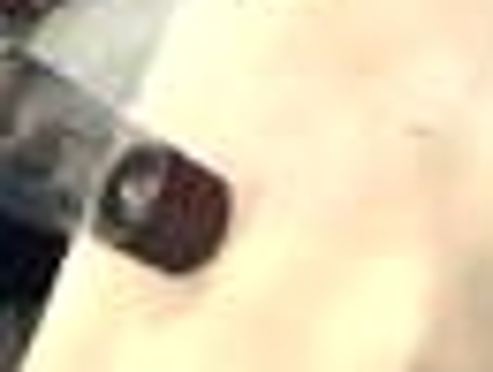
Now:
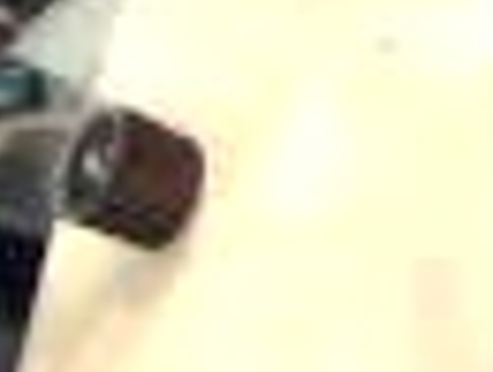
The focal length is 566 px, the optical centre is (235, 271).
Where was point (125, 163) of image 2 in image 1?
[160, 197]
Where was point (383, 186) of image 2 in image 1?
[397, 255]
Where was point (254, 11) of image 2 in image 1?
[297, 62]
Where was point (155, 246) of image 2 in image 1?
[174, 273]
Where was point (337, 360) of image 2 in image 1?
out of view
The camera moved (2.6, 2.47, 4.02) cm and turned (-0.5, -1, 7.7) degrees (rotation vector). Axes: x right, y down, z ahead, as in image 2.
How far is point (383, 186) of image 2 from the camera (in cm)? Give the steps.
Same point in image 1: (397, 255)
Lens distortion: small
With the camera's turn undone = (397, 255) rotated by (0.5, 1, -7.7) degrees = (404, 228)
Disparity in y = 228 - 186 = 42 px
Pixels from centre = 228 - 271 = -43 px
Depth = (focal length * move down - pixels from centre * move ahead) / disparity = (566 * 2.47 - (-43) * 4.02) / 42 = (1398.02 - (-172.86)) / 42 = 1570.88 / 42 = 37.4 cm
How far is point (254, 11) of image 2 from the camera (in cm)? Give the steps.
Same point in image 1: (297, 62)
Lens distortion: too large to triangulate
Depth ≈ 52.6 cm
